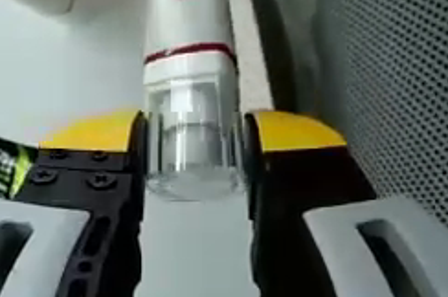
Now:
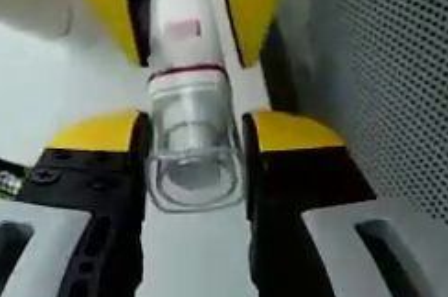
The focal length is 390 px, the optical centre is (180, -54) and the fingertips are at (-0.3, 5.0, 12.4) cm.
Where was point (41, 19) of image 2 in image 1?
out of view
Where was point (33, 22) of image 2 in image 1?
out of view
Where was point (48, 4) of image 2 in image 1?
out of view
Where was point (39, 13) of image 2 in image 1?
out of view
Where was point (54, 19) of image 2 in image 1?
out of view
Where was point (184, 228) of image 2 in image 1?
[184, 225]
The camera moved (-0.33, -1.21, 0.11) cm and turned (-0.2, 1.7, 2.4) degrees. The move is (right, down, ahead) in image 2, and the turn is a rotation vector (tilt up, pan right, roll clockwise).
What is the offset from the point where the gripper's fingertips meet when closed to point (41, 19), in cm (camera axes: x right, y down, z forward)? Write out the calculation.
In image 1: out of view, so can't triangulate
Estimated depth ≈ 19.2 cm
Right of the camera ≈ -7.3 cm
Down from the camera ≈ 3.8 cm
Offset = (right, down, depth) - fingertips = (-7.3, 3.8, 19.2) - (-0.3, 5.0, 12.4) = (-7.0, -1.2, 6.8) cm
Between the fingers? no
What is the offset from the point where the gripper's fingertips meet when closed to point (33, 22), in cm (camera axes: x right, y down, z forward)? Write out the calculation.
In image 1: out of view, so can't triangulate
Estimated depth ≈ 18.9 cm
Right of the camera ≈ -7.6 cm
Down from the camera ≈ 4.0 cm
Offset = (right, down, depth) - fingertips = (-7.6, 4.0, 18.9) - (-0.3, 5.0, 12.4) = (-7.3, -1.0, 6.5) cm
Between the fingers? no
